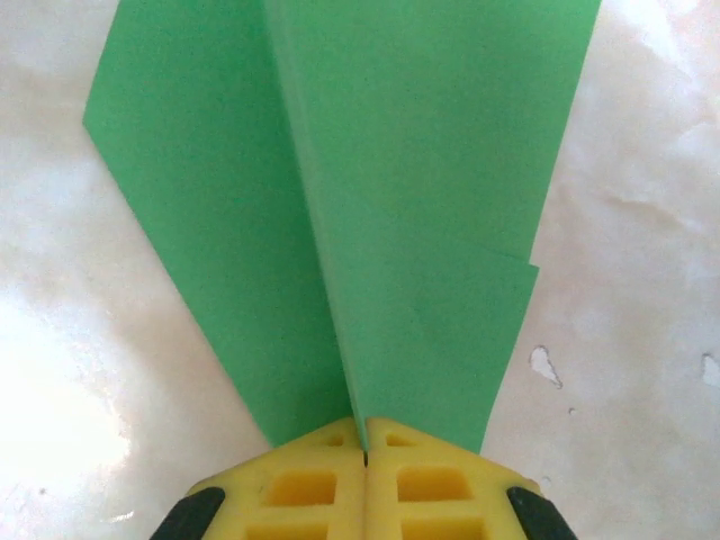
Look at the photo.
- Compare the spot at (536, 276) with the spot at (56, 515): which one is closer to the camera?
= spot at (56, 515)
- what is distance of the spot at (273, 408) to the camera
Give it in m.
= 0.092
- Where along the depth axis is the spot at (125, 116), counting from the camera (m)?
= 0.085
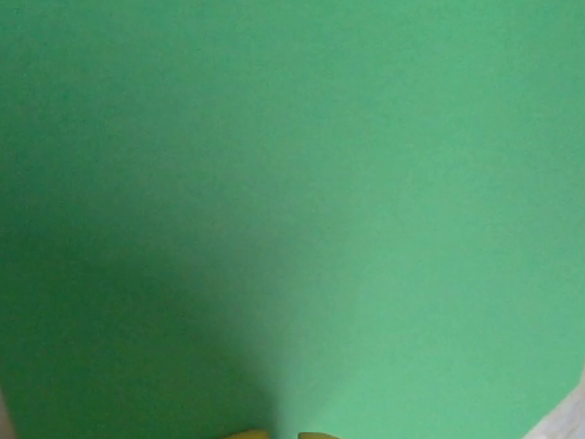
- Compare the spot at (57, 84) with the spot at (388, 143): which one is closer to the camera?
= spot at (57, 84)
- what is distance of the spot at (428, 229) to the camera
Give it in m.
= 0.104
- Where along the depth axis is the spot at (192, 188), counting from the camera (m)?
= 0.066
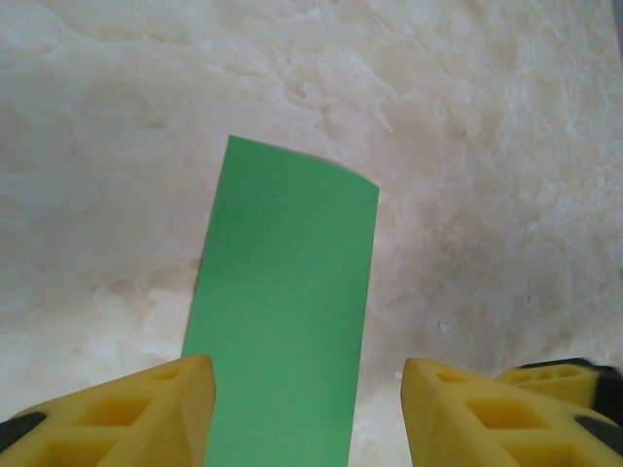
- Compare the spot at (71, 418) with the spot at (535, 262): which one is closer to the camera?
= spot at (71, 418)
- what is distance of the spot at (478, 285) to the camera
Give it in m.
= 0.294
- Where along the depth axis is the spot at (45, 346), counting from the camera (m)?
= 0.147
